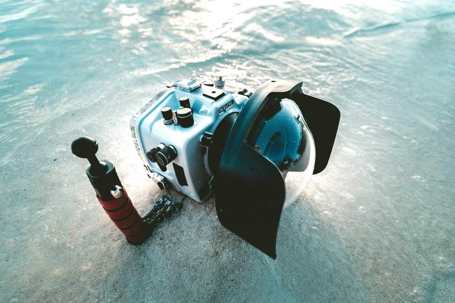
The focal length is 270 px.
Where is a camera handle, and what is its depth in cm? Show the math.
Position in the image: (111, 192)
Endpoints: (78, 138), (141, 242)
Apparent size = √((141 − 78)² + (242 − 138)²) = 122 px
Physical size ≈ 15.4 cm
Depth = focal length × physical size ÷ apparent size = 270 × 15.4 ÷ 122 = 34.1 cm
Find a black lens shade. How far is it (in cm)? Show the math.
Position in the image: (268, 158)
Endpoints: (235, 233), (301, 82)
Apparent size = √((301 − 235)² + (233 − 82)²) = 165 px
Physical size ≈ 19.8 cm
Depth = focal length × physical size ÷ apparent size = 270 × 19.8 ÷ 165 = 32.4 cm
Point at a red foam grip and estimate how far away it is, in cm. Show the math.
Position in the image: (126, 218)
Endpoints: (97, 195), (144, 240)
Apparent size = √((144 − 97)² + (240 − 195)²) = 65 px
Physical size ≈ 9.2 cm
Depth = focal length × physical size ÷ apparent size = 270 × 9.2 ÷ 65 = 38.2 cm
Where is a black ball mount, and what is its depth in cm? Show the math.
Position in the image: (97, 169)
Endpoints: (79, 137), (115, 198)
Apparent size = √((115 − 79)² + (198 − 137)²) = 71 px
Physical size ≈ 8.5 cm
Depth = focal length × physical size ÷ apparent size = 270 × 8.5 ÷ 71 = 32.3 cm
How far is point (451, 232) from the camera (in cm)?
45.9
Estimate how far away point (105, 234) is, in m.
0.456
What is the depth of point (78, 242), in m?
0.447
